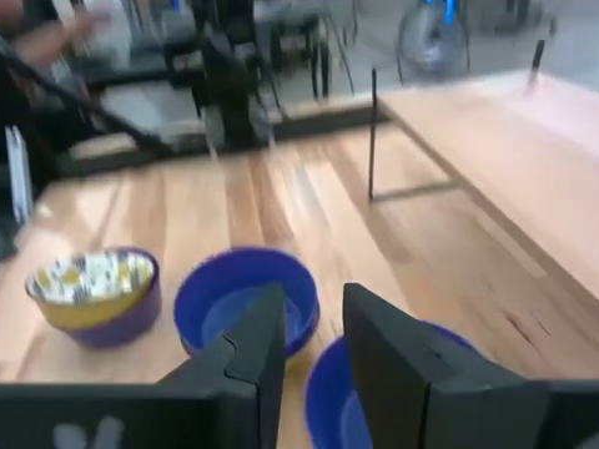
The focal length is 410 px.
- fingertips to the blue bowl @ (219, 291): 11 inches
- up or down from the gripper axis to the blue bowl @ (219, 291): down
